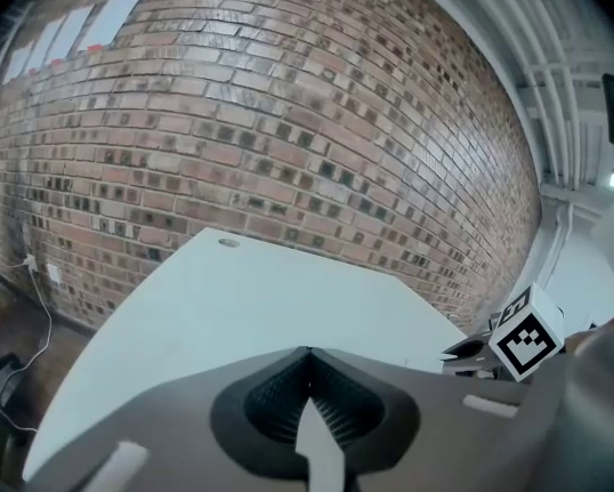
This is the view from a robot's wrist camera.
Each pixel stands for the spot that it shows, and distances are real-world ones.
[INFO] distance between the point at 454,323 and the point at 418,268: 104 centimetres
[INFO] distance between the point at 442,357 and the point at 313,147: 61 centimetres
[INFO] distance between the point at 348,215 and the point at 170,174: 60 centimetres
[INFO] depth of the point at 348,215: 61 centimetres
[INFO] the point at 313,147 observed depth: 51 centimetres
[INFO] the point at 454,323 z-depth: 119 centimetres
